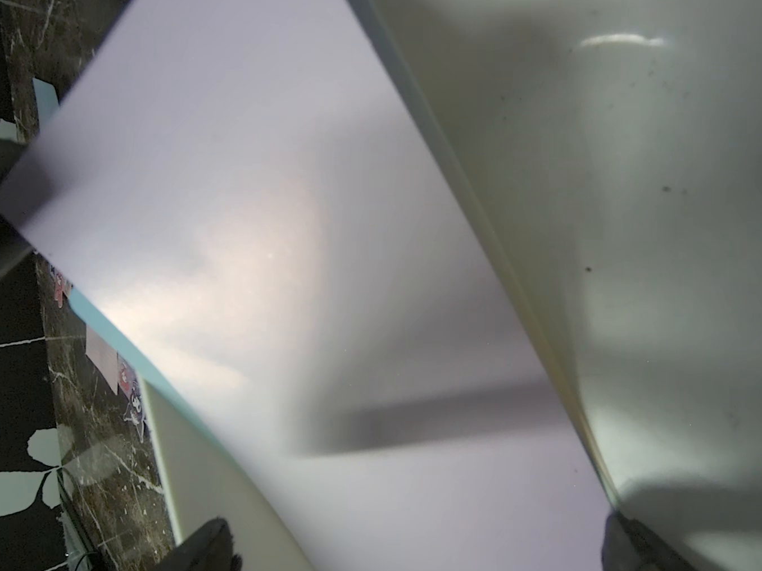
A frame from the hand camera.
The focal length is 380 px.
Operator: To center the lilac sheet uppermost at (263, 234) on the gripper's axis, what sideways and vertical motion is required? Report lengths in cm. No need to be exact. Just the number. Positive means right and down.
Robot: (-4, -7)
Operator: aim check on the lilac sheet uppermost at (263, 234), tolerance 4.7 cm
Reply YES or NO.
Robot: NO.
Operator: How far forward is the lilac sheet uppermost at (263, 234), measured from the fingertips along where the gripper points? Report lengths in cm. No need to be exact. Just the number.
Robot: 2
